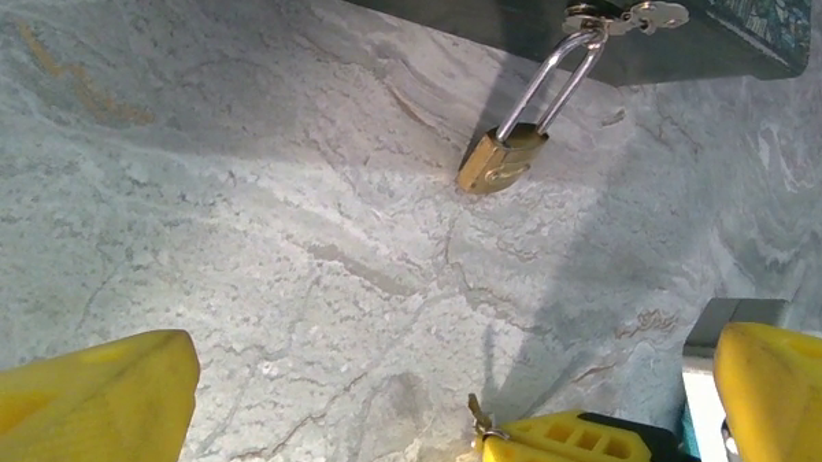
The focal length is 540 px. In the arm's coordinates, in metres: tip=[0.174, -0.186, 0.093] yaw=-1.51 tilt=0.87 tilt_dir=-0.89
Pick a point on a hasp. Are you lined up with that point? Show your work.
Hasp: pixel (662, 14)
Spot straight below the gripper: (252, 281)
Offset right in the picture ≈ 0.083 m
Offset up in the picture ≈ 0.075 m
Picture right, in the arm's axes = (cos(yaw), sin(yaw)) = (cos(-1.51), sin(-1.51)) = (0.061, -0.998)
Picture up, in the arm's axes = (-sin(yaw), cos(yaw)) = (0.998, 0.061)
Move = offset right × picture right + offset up × picture up = 0.083 × (0.061, -0.998) + 0.075 × (0.998, 0.061) = (0.080, -0.078) m
Goal = tip + move = (0.174, -0.186) + (0.080, -0.078) = (0.254, -0.264) m
Length of the move = √(0.080² + (-0.078)²) = 0.112 m
Lined up (within 0.02 m)? 0.112 ≥ 0.02, so no
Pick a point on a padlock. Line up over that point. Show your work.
Padlock: pixel (500, 161)
Spot straight below the gripper: (252, 281)
Offset right in the picture ≈ 0.080 m
Offset up in the picture ≈ 0.034 m
Picture right, in the arm's axes = (cos(yaw), sin(yaw)) = (cos(-1.51), sin(-1.51)) = (0.061, -0.998)
Picture up, in the arm's axes = (-sin(yaw), cos(yaw)) = (0.998, 0.061)
Move = offset right × picture right + offset up × picture up = 0.080 × (0.061, -0.998) + 0.034 × (0.998, 0.061) = (0.039, -0.078) m
Goal = tip + move = (0.174, -0.186) + (0.039, -0.078) = (0.213, -0.264) m
Length of the move = √(0.039² + (-0.078)²) = 0.087 m
Lined up already (within 0.02 m)? 0.087 ≥ 0.02, so no
